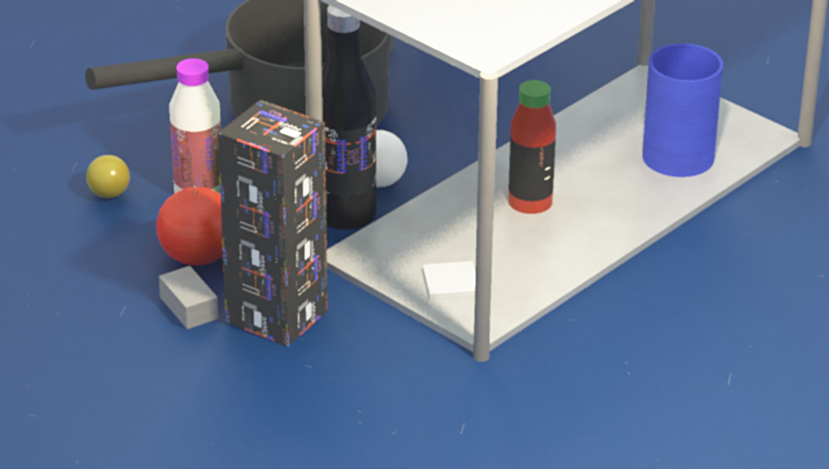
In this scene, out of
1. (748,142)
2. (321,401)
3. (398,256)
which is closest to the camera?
(321,401)

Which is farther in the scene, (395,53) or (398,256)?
(395,53)

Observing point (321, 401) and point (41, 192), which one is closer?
point (321, 401)

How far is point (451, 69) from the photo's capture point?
2.73 meters

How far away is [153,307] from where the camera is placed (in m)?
2.38

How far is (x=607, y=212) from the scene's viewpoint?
2496 mm

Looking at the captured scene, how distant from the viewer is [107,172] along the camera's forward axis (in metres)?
2.50

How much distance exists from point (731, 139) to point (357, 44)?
17.52 inches

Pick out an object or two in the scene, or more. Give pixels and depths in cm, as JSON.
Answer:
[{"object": "box", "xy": [274, 221], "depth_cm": 225.4}, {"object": "block", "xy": [189, 297], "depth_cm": 234.8}]

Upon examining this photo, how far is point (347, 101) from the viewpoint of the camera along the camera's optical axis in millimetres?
2402

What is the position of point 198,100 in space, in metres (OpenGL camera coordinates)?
(-0.208, 0.130, -2.456)

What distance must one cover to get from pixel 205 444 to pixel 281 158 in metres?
0.26

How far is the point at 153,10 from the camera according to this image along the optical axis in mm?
2830

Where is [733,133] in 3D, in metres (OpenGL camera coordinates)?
(0.329, 0.104, -2.615)

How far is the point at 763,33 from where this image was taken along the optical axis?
2.80m

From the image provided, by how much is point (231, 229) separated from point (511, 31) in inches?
12.39

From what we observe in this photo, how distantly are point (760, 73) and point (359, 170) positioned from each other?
1.708 feet

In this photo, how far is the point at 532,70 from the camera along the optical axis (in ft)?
8.96
